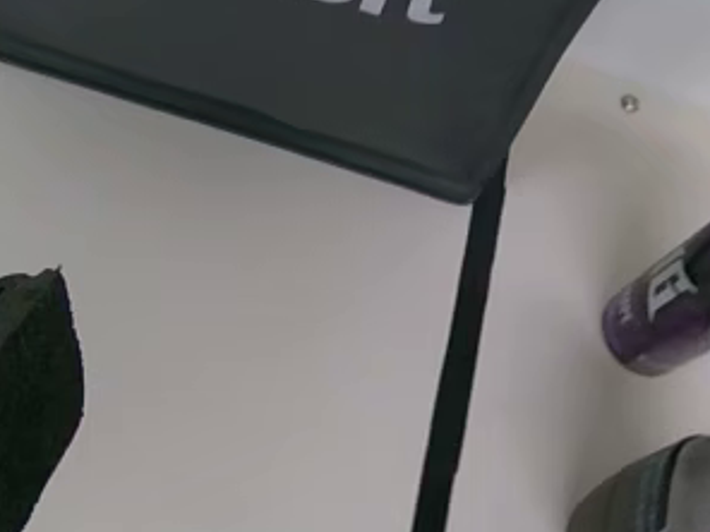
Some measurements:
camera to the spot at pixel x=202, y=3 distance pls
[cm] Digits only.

41.9

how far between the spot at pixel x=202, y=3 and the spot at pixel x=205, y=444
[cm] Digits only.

21.3

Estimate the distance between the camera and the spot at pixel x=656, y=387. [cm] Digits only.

54.8

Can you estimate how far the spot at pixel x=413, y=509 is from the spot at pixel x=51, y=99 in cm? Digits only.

29.5

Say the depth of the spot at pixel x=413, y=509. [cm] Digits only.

49.1

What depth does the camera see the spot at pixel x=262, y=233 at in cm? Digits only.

53.1

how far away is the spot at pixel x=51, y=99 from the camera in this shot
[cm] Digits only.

53.5

